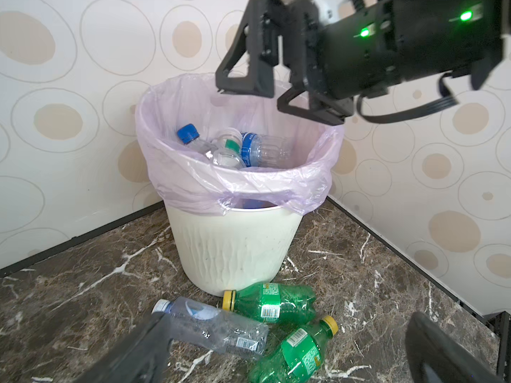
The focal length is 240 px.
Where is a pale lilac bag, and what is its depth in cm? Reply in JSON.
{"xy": [202, 188], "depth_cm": 24.5}
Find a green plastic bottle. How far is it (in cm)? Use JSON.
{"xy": [280, 373], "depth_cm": 33.6}
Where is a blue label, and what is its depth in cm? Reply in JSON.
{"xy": [249, 136], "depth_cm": 43.1}
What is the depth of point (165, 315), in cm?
9.1
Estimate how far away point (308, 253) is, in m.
0.554
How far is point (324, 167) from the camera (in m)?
0.276
